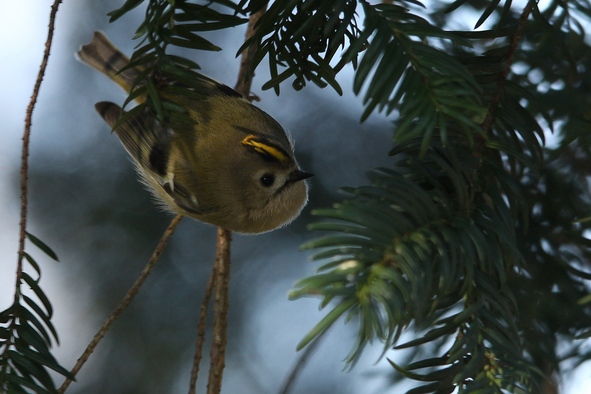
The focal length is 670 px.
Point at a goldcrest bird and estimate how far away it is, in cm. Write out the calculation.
Location: (208, 153)
Edge pixels: (77, 54), (297, 213)
Size in the image = √((297 - 77)² + (213 - 54)²) = 271 px
Real size ≈ 8.2 cm
Distance from the camera = focal length · real size / size in the image = 670 · 8.2 / 271 = 20.3 cm
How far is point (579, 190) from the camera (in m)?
0.149
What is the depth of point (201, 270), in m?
0.222
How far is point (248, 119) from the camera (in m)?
0.205
